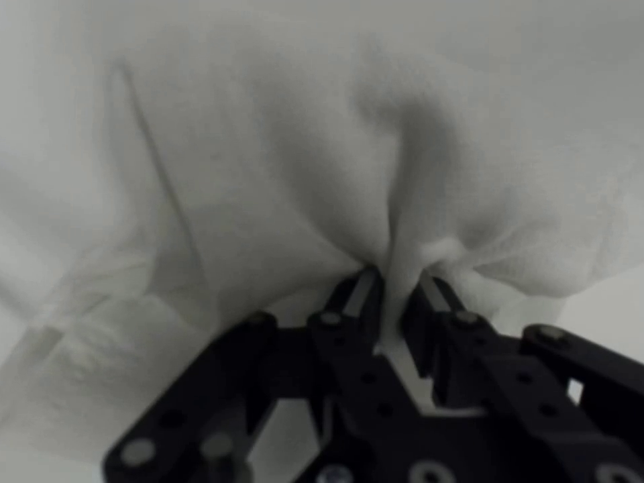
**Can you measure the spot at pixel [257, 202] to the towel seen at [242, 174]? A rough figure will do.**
1 cm

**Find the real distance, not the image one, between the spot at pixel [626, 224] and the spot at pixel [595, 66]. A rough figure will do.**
5 cm

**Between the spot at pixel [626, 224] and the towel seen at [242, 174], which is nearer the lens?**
the towel seen at [242, 174]

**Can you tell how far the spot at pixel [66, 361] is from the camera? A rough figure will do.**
15 cm

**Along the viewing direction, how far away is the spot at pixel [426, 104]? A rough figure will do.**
14 cm

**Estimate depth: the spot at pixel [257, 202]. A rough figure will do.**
15 cm

